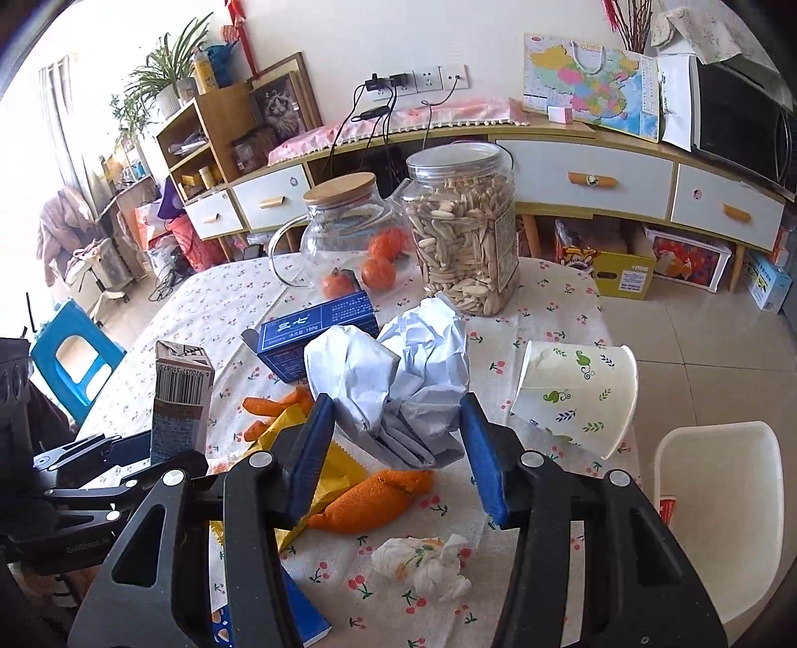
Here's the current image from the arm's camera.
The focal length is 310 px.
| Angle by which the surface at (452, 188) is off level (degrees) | 89 |
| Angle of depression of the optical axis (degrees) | 42 |
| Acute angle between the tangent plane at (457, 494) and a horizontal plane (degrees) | 0 |
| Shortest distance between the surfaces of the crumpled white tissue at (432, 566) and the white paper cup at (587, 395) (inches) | 3.4 |
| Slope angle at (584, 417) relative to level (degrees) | 46 |
